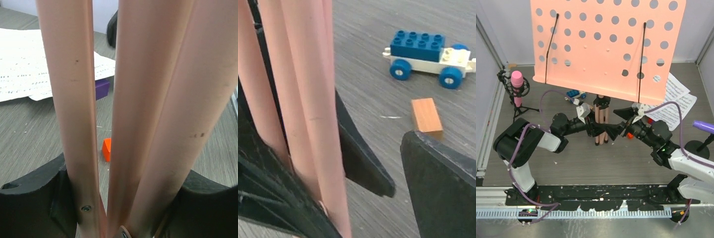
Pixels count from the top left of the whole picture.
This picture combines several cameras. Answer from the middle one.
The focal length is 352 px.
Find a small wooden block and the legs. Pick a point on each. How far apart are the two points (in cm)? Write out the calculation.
Small wooden block: at (427, 116), depth ≈ 39.2 cm
Legs: at (306, 82), depth ≈ 14.3 cm
Offset across the image ≈ 13.9 cm
Depth offset = 39.2 − 14.3 = 24.9 cm
Distance = √(offset across the image² + depth offset²) = √(13.9² + 24.9²) = 28.5 cm
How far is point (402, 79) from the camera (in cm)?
47.0
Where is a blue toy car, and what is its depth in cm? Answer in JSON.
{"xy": [431, 54], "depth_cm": 44.1}
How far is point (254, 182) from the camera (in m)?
0.204
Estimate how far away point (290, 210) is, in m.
0.193
